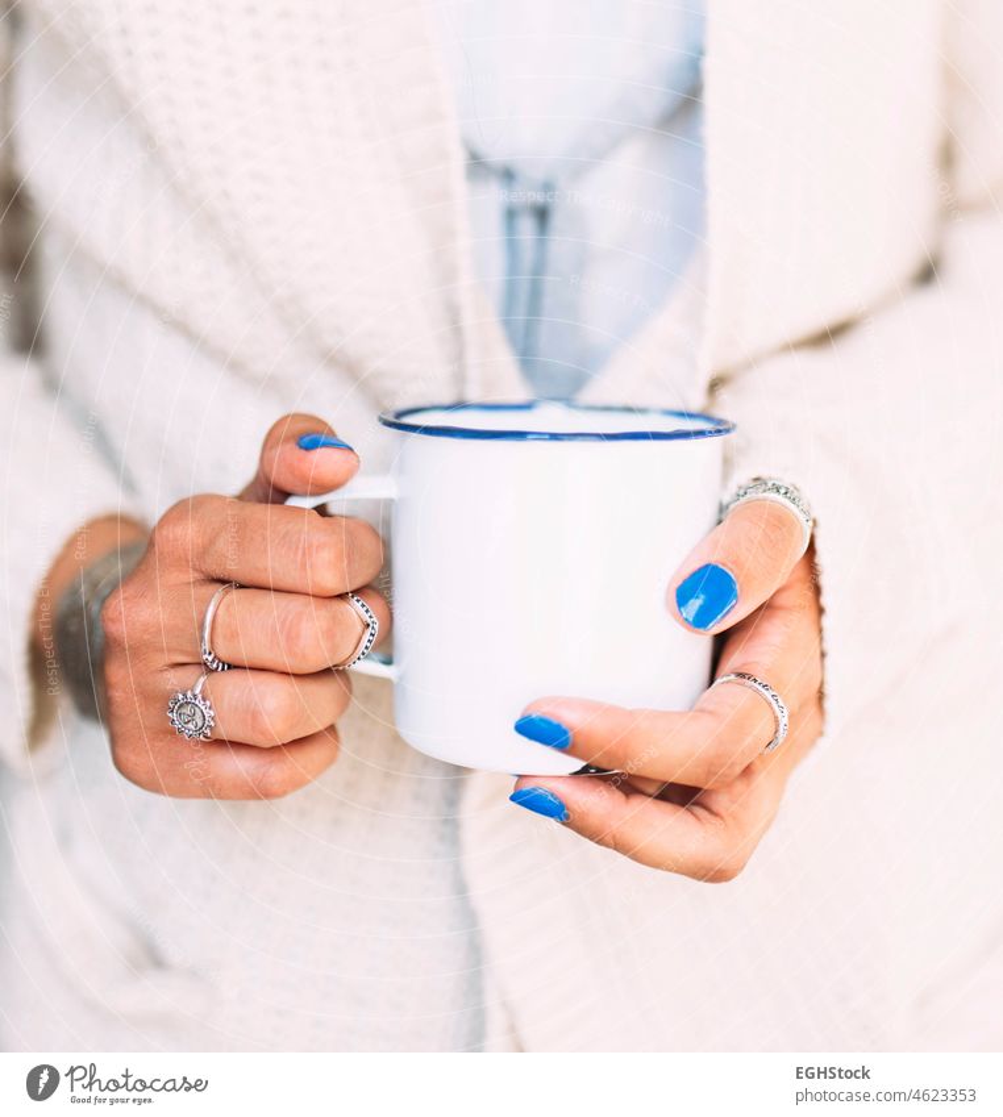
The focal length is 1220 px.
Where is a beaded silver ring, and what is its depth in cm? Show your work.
Position in the image: (769, 697)
Edge pixels: (736, 671), (786, 736)
Apparent span = √((786 - 736)² + (736 - 671)²) = 82 px
True span ≈ 2.0 cm
Depth = focal length · true span / apparent span = 1220 · 2.0 / 82 = 29.8 cm
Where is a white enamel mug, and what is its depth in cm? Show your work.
Position in the image: (537, 567)
Edge pixels: (419, 749), (640, 409)
Apparent span = √((640 - 419)² + (749 - 409)²) = 406 px
True span ≈ 8.9 cm
Depth = focal length · true span / apparent span = 1220 · 8.9 / 406 = 26.7 cm
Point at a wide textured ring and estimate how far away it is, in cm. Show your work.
Position in the image: (777, 497)
Edge pixels: (739, 486), (814, 517)
Apparent span = √((814 - 739)² + (517 - 486)²) = 81 px
True span ≈ 2.0 cm
Depth = focal length · true span / apparent span = 1220 · 2.0 / 81 = 30.1 cm
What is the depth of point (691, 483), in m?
0.268
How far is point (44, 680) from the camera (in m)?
0.356
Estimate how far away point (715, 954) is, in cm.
37.1
